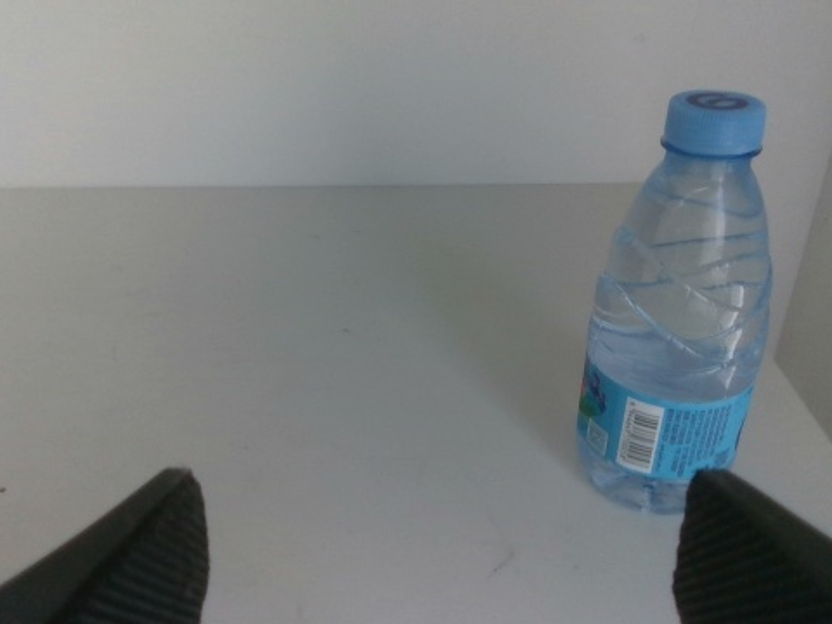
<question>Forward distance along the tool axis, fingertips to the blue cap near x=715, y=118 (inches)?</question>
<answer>6.0 in</answer>
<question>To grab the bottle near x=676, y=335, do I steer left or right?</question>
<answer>right</answer>
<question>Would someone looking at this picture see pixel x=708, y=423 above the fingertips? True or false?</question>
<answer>true</answer>
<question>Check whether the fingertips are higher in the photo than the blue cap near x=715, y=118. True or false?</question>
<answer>false</answer>
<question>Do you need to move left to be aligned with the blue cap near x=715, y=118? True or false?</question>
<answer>false</answer>
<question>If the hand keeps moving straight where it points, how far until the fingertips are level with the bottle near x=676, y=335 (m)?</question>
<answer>0.157 m</answer>
